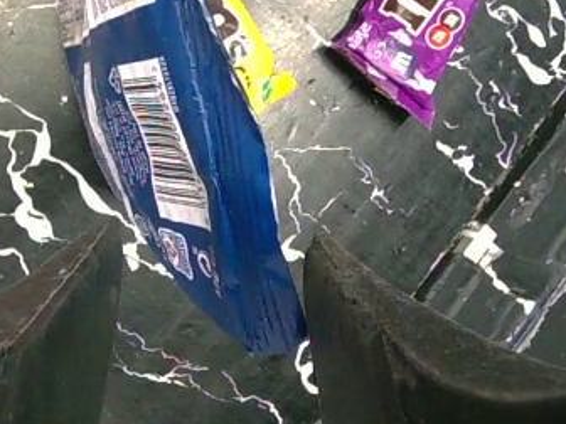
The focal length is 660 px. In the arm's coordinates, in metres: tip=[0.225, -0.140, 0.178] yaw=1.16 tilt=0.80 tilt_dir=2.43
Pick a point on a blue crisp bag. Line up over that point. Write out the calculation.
Blue crisp bag: pixel (174, 132)
Going straight down, the gripper lands at: (208, 245)
Gap right in the picture ≈ -0.007 m
Gap up in the picture ≈ 0.025 m
Picture right, in the arm's axes = (cos(yaw), sin(yaw)) = (cos(1.16), sin(1.16)) = (0.399, 0.917)
Picture up, in the arm's axes = (-sin(yaw), cos(yaw)) = (-0.917, 0.399)
Move = gap right * picture right + gap up * picture up = -0.007 * (0.399, 0.917) + 0.025 * (-0.917, 0.399) = (-0.026, 0.004) m
Goal = tip + move = (0.225, -0.140) + (-0.026, 0.004) = (0.199, -0.136) m
Distance to move = sqrt((-0.026)^2 + 0.004^2) = 0.026 m
Lined up before moving (within 0.02 m)? 0.026 >= 0.02, so no
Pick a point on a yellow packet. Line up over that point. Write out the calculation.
Yellow packet: pixel (250, 54)
Going straight down, the gripper lands at: (208, 245)
Gap right in the picture ≈ 0.056 m
Gap up in the picture ≈ 0.049 m
Picture right, in the arm's axes = (cos(yaw), sin(yaw)) = (cos(1.16), sin(1.16)) = (0.399, 0.917)
Picture up, in the arm's axes = (-sin(yaw), cos(yaw)) = (-0.917, 0.399)
Move = gap right * picture right + gap up * picture up = 0.056 * (0.399, 0.917) + 0.049 * (-0.917, 0.399) = (-0.023, 0.071) m
Goal = tip + move = (0.225, -0.140) + (-0.023, 0.071) = (0.202, -0.069) m
Distance to move = sqrt((-0.023)^2 + 0.071^2) = 0.075 m
Lined up before moving (within 0.02 m)? 0.075 >= 0.02, so no
